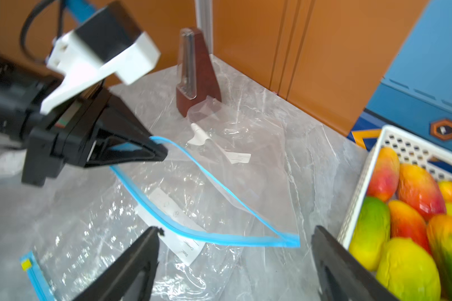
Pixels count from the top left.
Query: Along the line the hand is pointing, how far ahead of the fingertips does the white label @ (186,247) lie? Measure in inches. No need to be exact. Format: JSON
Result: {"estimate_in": 5}
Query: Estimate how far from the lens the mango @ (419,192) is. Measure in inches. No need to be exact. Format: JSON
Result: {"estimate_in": 13}
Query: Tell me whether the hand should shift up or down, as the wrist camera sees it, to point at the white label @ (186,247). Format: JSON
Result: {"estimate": "down"}
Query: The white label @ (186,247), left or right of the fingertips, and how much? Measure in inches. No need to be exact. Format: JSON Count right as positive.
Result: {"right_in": -3}
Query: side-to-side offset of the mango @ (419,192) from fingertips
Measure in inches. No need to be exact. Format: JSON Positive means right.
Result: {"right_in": 13}
